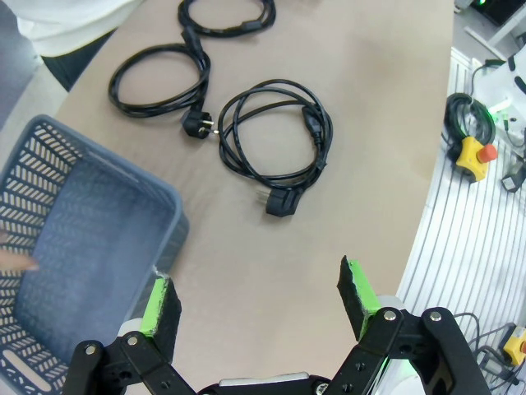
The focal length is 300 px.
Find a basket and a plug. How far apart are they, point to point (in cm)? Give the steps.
Basket: pixel (101, 224), depth ≈ 36.7 cm
Plug: pixel (198, 123), depth ≈ 37.7 cm
Gap in the image plane ≈ 19.1 cm
Depth gap = 37.7 - 36.7 = 1.0 cm
Distance = √(gap in the image plane² + depth gap²) = √(19.1² + 1.0²) = 19.1 cm
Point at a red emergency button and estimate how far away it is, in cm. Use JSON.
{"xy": [488, 154], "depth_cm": 50.7}
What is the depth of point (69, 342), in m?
0.33
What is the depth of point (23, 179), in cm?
28.1
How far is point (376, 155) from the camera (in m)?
0.42
